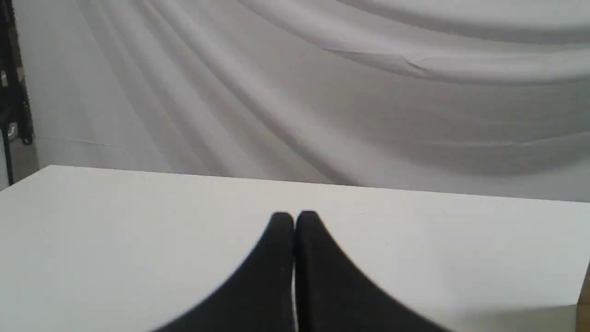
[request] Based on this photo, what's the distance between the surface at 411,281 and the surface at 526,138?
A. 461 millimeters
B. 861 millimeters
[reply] B.
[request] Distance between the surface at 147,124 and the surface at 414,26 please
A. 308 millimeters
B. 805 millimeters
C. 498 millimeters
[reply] B.
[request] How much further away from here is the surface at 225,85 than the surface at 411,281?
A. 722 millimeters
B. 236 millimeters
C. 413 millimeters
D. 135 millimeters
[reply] A.
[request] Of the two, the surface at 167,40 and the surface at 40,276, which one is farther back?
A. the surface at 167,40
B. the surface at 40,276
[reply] A.
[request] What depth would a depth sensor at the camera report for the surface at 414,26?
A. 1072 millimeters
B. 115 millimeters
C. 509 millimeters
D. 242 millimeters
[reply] A.
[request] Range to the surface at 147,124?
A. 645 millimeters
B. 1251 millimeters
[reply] B.
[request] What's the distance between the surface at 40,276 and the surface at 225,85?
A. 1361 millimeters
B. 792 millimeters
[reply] B.
